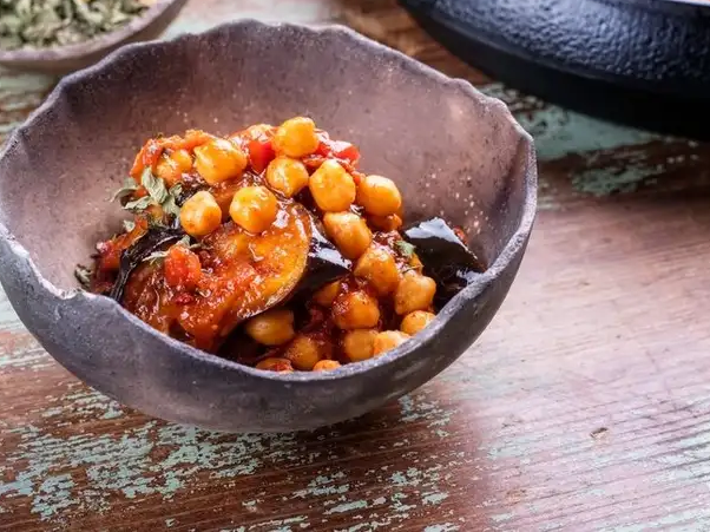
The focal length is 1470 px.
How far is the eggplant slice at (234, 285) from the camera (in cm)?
36.8
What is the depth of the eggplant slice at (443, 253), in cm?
39.1
